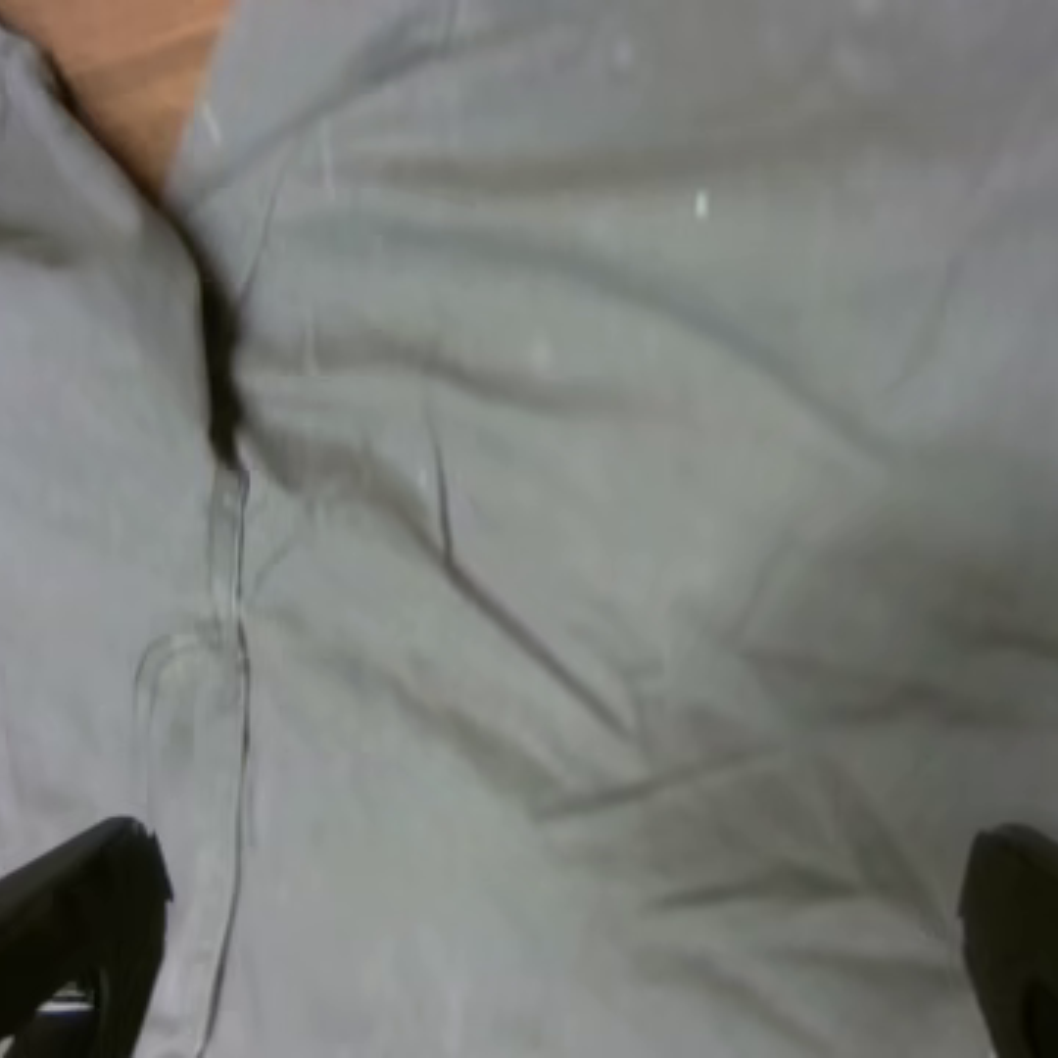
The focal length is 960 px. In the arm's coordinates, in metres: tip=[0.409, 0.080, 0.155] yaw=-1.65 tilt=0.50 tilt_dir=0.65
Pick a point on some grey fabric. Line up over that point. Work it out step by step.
Grey fabric: at (777, 304)
Spot straight below the gripper: (779, 620)
Error right in the image ≈ -0.003 m
Error up in the image ≈ 0.082 m
Image right, in the arm's axes = (cos(yaw), sin(yaw)) = (cos(-1.65), sin(-1.65)) = (-0.079, -0.997)
Image up, in the arm's axes = (-sin(yaw), cos(yaw)) = (0.997, -0.079)
Move = error right × image right + error up × image up = -0.003 × (-0.079, -0.997) + 0.082 × (0.997, -0.079) = (0.082, -0.003) m
Goal = tip + move = (0.409, 0.080) + (0.082, -0.003) = (0.491, 0.077) m
Distance to move = √(0.082² + (-0.003)²) = 0.082 m
Already lined up (within 0.02 m)? 0.082 ≥ 0.02, so no
